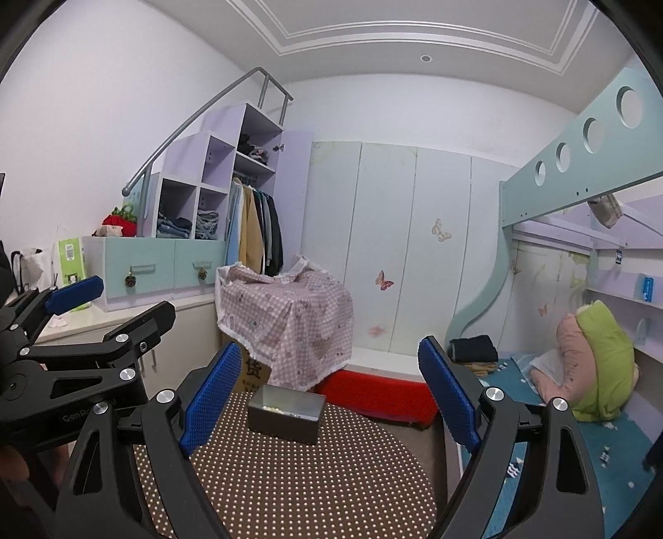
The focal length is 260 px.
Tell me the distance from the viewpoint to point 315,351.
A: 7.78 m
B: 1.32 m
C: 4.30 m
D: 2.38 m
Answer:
B
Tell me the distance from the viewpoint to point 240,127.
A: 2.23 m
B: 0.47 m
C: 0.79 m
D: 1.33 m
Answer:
D
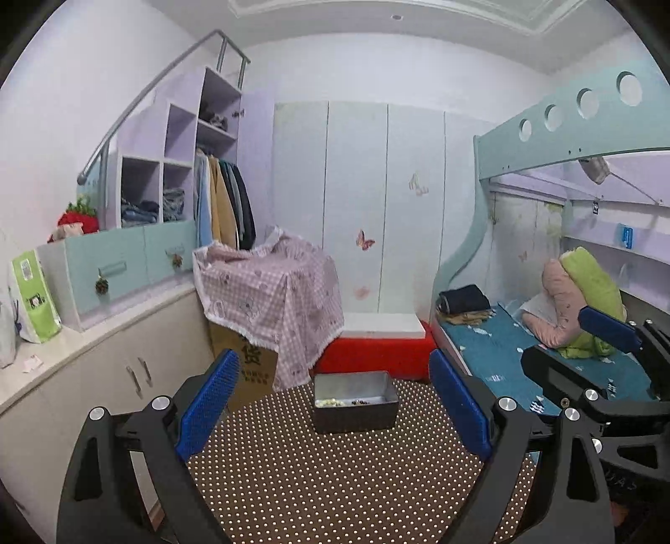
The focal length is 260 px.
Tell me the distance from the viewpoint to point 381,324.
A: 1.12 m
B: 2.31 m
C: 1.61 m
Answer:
C
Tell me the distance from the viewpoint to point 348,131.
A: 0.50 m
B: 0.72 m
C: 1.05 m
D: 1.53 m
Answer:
D
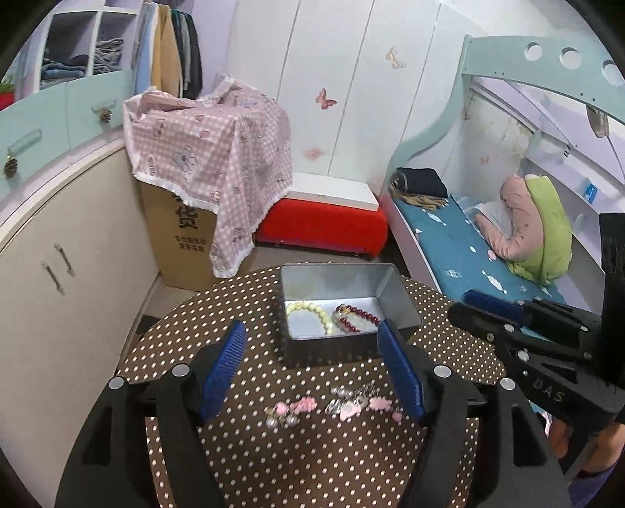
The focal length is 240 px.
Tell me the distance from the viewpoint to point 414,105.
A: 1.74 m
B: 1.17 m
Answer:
B
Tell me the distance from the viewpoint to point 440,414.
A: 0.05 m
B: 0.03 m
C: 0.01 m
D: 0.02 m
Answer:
A
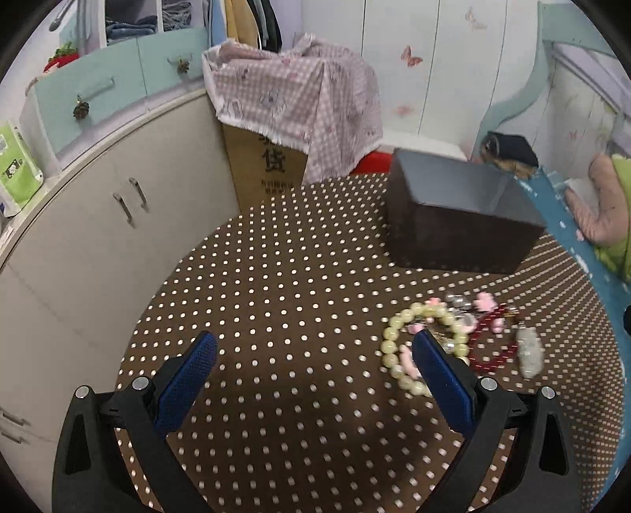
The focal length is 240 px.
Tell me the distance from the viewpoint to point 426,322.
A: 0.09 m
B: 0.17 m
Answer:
B
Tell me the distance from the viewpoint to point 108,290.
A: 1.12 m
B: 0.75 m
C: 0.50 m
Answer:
C
